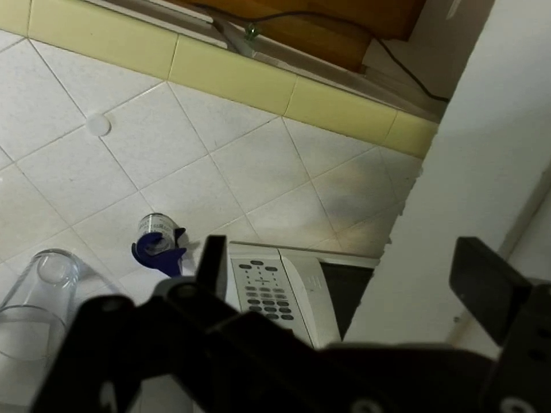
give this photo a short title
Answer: gripper in a tiled kitchen
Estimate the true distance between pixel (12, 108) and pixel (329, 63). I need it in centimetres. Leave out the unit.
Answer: 105.3
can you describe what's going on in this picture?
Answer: a dark gripper reaches in from the bottom of the view, in front of pale diagonal tiles with a yellow tile border. there's clear glassware on the left, a small clear item with a blue piece around it, and a white appliance with a keypad. a white wall-like surface fills the right side, and a dark cord runs along the top.
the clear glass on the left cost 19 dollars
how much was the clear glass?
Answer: 19 dollars
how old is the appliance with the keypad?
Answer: can't tell from the photo
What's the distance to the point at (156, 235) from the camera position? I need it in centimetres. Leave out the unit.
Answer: 54.2
